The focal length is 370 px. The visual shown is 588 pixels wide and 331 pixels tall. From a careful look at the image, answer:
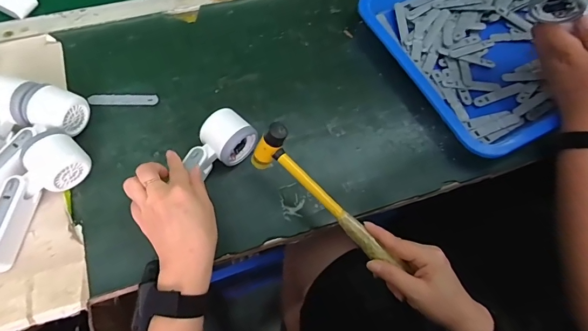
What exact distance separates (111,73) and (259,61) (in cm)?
21.6

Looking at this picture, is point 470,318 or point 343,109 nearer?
point 470,318

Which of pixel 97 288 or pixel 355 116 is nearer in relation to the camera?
pixel 97 288

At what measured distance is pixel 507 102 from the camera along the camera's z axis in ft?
1.861

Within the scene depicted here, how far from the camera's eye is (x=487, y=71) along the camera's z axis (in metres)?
0.587

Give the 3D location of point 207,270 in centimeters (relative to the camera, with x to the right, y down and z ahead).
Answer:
(-8.7, 10.6, 37.6)

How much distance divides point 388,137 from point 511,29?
0.305 meters

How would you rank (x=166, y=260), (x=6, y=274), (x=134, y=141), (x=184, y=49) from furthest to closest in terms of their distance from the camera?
(x=184, y=49)
(x=134, y=141)
(x=6, y=274)
(x=166, y=260)

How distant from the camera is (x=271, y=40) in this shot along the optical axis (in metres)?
0.601

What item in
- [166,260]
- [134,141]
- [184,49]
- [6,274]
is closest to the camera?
[166,260]

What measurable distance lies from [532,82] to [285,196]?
1.376 ft

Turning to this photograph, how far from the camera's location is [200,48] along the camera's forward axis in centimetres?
57.6

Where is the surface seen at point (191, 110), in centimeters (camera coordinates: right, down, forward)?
(-14.6, -7.8, 53.2)

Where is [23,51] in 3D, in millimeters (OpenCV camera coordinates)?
(-395, -167, 546)

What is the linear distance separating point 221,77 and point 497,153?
0.394 meters

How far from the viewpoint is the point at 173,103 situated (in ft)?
1.753

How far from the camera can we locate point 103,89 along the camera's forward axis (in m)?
0.533

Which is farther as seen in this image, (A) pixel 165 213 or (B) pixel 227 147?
(B) pixel 227 147

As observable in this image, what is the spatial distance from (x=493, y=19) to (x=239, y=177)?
502mm

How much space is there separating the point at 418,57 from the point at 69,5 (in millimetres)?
759

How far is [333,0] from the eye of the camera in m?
0.650

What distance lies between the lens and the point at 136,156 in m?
0.498

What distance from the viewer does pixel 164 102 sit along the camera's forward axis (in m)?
0.534
